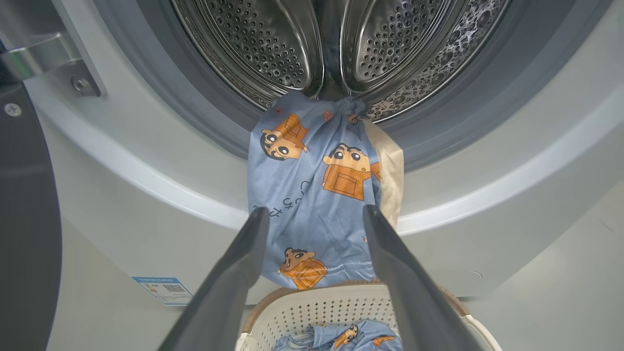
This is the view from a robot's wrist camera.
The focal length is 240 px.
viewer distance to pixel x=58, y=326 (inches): 13.0
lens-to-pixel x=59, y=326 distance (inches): 13.0
